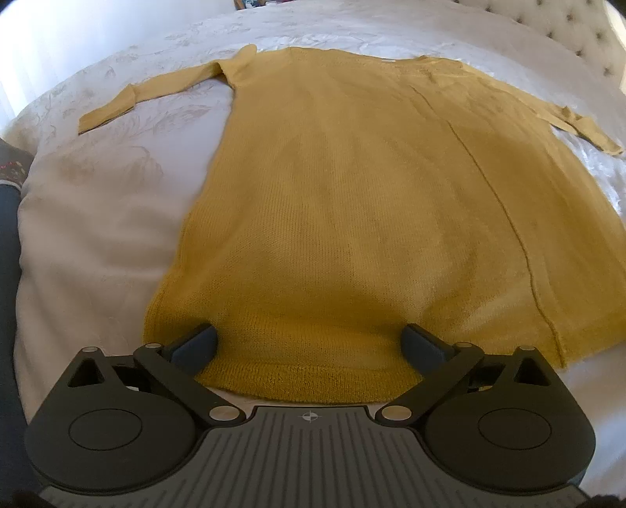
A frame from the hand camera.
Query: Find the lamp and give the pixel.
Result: Not visible
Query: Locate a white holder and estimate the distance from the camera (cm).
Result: Not in view
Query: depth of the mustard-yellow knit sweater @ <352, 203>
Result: About 16.7cm
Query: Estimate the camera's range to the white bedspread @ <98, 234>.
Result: About 15.7cm
